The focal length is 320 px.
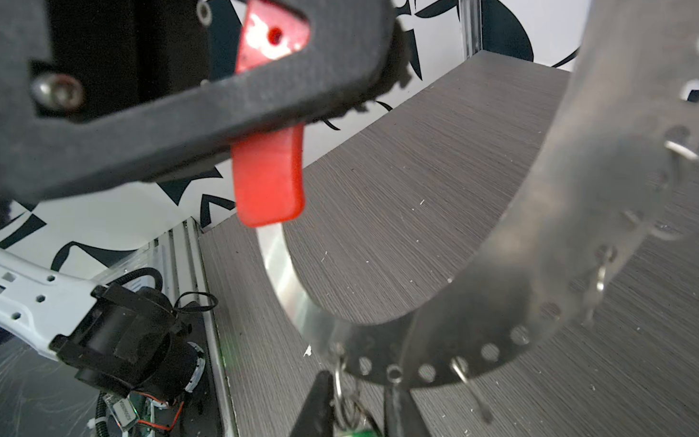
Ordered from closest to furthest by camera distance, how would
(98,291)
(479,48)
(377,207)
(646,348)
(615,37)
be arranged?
(615,37) < (646,348) < (98,291) < (377,207) < (479,48)

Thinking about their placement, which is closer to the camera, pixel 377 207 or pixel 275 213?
pixel 275 213

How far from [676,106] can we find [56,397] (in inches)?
26.16

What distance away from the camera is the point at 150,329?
336mm

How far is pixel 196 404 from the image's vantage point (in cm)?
38.2

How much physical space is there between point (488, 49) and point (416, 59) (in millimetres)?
183

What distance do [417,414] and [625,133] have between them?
71mm

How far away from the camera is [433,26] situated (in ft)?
2.264

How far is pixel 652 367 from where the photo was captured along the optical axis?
271 mm

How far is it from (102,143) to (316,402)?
70 millimetres

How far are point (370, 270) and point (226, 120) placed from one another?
38.2 centimetres

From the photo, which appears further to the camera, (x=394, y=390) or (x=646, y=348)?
(x=646, y=348)

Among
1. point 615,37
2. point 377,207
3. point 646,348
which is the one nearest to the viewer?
point 615,37

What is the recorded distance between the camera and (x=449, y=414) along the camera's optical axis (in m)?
0.301

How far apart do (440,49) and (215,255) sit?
0.637 m

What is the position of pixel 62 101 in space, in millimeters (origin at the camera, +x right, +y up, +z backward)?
(-56, 21, -63)

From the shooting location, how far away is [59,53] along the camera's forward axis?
6.3 centimetres

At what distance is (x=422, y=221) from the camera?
17.84 inches

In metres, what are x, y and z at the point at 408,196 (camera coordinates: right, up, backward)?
(0.091, 0.031, -0.493)

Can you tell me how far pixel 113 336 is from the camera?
1.034 ft

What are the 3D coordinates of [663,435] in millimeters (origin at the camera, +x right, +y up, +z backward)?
(241, -155, -246)

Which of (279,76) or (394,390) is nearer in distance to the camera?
(279,76)

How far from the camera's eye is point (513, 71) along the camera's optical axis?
0.620 metres
